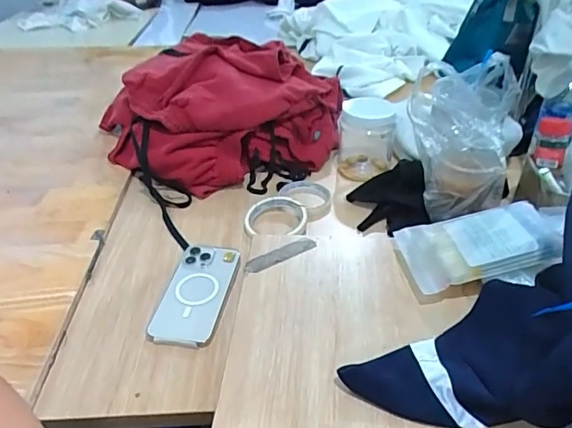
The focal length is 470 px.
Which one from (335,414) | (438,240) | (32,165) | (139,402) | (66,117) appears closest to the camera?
(335,414)

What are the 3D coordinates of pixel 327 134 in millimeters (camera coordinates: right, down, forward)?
(74, -142, 834)

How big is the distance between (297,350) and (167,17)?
169.7cm

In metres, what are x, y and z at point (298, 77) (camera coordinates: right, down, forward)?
(0.023, -0.252, 0.866)

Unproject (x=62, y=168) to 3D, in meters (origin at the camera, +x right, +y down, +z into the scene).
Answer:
(-0.397, -0.081, 0.843)

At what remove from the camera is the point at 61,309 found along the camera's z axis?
1.898ft

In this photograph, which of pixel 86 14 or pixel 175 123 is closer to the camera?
pixel 175 123

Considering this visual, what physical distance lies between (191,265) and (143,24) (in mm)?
1280

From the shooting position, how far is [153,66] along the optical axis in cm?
87.3

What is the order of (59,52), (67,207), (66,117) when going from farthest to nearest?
(59,52) > (66,117) > (67,207)

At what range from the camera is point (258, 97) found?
0.813 meters

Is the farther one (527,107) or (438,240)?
(527,107)

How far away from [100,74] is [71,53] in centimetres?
21.8

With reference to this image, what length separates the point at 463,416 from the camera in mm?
415

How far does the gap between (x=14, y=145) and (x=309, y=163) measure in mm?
552

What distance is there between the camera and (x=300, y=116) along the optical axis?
0.851 meters

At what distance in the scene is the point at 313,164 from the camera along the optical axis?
2.791 feet

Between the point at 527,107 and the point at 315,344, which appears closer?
the point at 315,344

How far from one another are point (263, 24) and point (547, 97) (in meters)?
1.209

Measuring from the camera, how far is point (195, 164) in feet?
2.549

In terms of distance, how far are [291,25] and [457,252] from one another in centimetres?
111.7

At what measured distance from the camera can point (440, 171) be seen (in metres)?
0.640

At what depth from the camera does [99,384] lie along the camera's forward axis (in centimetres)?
50.3
